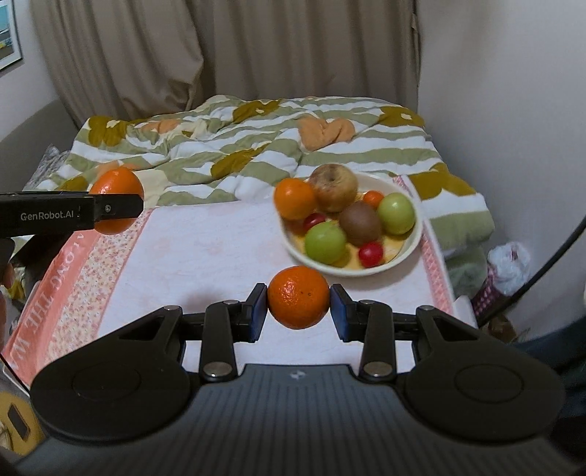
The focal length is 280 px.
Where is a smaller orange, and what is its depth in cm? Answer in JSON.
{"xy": [293, 197], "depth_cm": 35.0}
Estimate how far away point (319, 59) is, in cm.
123.6
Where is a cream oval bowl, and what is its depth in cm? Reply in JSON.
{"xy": [367, 182], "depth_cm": 42.7}
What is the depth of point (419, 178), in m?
0.61
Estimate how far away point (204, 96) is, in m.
1.36
